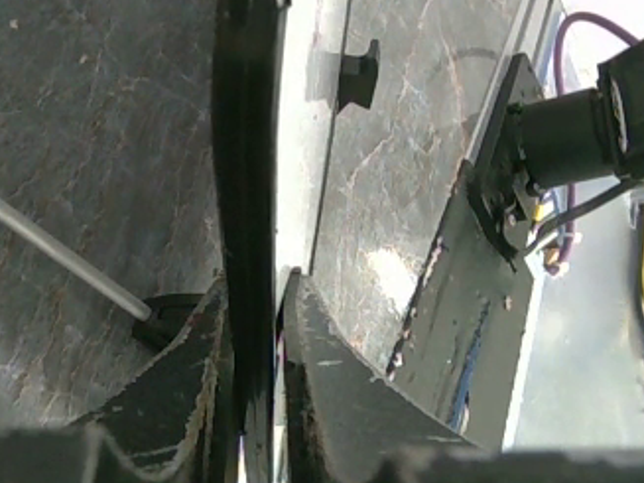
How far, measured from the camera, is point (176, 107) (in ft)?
0.891

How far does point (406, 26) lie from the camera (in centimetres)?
45.9

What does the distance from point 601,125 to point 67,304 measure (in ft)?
1.299

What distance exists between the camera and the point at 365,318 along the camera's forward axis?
0.362m

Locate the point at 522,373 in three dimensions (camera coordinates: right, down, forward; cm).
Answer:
(12.8, 8.4, 50.8)

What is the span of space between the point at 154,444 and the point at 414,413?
0.033 meters

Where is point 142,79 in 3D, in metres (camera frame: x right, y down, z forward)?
(-0.062, -0.056, 0.260)

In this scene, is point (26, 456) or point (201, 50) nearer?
point (26, 456)

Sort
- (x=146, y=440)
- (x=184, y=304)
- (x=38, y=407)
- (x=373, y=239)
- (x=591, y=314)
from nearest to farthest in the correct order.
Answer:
(x=146, y=440) → (x=38, y=407) → (x=184, y=304) → (x=373, y=239) → (x=591, y=314)

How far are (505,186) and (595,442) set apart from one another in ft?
0.760

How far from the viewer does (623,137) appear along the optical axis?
0.495 meters

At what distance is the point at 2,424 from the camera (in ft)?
0.642

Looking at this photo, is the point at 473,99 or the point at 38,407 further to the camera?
the point at 473,99

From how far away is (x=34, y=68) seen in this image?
8.70 inches

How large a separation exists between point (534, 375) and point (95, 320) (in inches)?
14.58

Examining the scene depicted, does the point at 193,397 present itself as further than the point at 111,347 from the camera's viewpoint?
No

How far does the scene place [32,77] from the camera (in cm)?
22.0

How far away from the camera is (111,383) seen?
22.9cm

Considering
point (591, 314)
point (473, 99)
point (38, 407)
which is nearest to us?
point (38, 407)

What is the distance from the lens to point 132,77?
0.837 feet

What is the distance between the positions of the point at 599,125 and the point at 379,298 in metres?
0.227

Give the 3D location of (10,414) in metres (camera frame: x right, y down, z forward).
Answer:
(-0.081, 0.045, 0.198)
